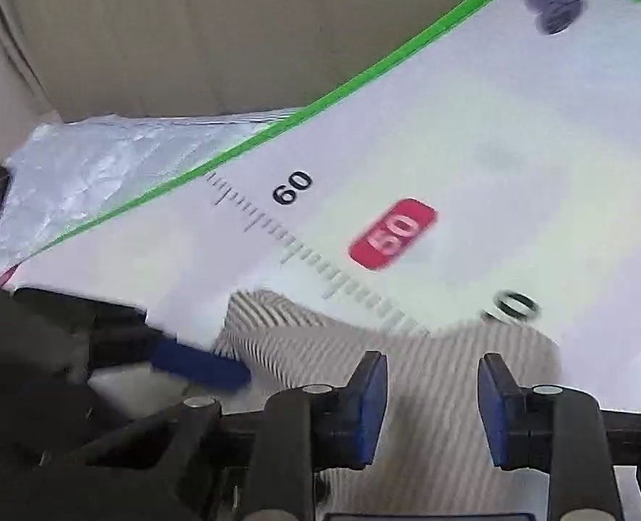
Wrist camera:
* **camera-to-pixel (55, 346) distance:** 18.5 centimeters
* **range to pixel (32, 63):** 73.4 centimeters
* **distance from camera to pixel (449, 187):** 33.5 centimeters
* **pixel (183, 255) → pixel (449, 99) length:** 22.6 centimeters
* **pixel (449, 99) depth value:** 36.7 centimeters
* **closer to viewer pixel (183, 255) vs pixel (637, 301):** pixel (637, 301)
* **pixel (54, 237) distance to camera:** 50.5 centimeters
